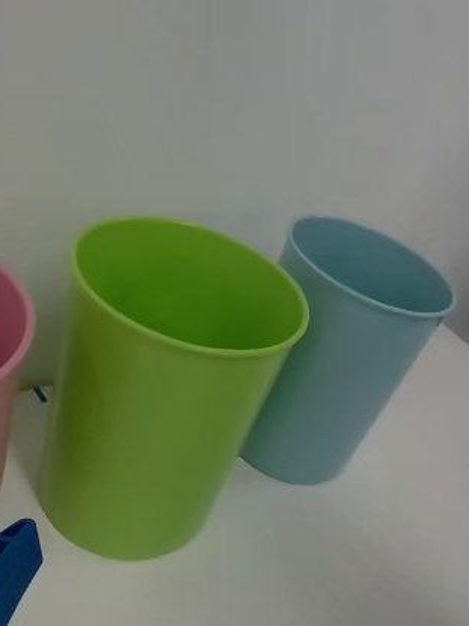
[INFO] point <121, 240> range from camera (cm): 45.0
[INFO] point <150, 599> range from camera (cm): 43.6
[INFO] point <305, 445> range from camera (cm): 55.6
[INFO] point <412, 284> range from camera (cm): 59.0
